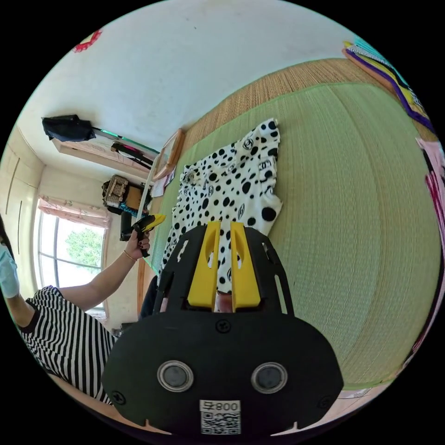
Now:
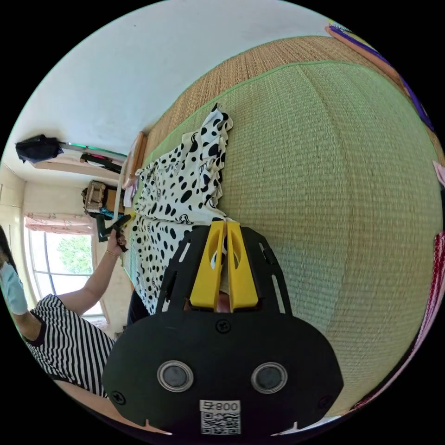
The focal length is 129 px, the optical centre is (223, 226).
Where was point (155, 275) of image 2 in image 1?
hidden
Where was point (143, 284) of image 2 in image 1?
hidden
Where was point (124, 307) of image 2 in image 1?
[127, 305]
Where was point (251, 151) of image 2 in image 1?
[305, 143]
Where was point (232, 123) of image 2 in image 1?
[287, 124]
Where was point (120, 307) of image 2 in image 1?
[123, 304]
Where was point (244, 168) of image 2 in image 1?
[301, 153]
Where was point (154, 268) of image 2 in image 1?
hidden
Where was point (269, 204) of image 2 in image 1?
[323, 173]
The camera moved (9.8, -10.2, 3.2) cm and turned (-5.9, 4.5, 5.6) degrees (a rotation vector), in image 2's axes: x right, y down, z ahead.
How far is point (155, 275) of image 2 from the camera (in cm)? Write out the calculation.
Same point in image 1: hidden, so can't triangulate
Depth by eye: about 34.1 cm
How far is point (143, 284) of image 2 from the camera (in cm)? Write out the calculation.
Same point in image 1: hidden, so can't triangulate
Depth by eye: about 41.2 cm
